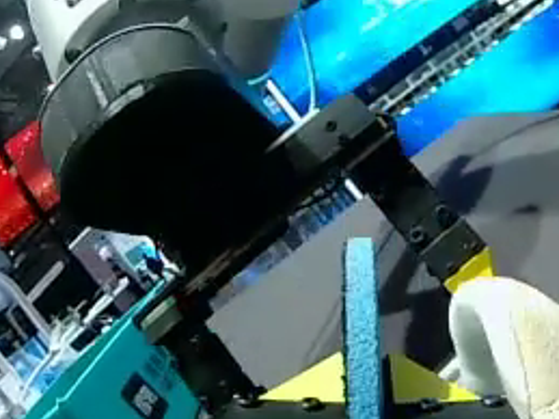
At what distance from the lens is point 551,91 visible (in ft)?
7.065

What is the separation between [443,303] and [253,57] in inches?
9.65

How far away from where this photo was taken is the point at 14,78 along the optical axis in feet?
17.227

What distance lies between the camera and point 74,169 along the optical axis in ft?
0.396

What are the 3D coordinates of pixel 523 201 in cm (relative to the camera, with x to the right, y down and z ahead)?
(22.6, -0.6, 38.3)

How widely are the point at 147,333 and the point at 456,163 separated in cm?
58.7

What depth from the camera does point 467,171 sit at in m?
0.581

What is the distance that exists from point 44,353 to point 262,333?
5.343 metres

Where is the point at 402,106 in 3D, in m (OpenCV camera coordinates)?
(0.635, -0.541, 2.299)

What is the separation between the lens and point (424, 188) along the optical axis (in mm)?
157

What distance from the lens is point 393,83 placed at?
232.4 cm

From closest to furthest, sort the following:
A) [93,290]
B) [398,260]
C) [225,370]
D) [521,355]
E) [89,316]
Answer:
1. [521,355]
2. [225,370]
3. [398,260]
4. [89,316]
5. [93,290]

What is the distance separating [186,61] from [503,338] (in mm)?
110

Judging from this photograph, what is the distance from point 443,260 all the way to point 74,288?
241.64 inches

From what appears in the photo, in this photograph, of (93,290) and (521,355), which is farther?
(93,290)

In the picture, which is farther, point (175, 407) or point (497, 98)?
point (497, 98)

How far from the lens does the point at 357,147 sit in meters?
0.160

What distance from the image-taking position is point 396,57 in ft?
7.441

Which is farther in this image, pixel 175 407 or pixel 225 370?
pixel 175 407

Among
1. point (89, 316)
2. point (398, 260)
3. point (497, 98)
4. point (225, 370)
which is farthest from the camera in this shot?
point (89, 316)

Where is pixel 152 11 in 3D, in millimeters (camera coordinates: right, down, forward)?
(-62, -87, 190)

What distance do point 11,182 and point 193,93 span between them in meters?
6.400

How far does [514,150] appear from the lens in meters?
0.514
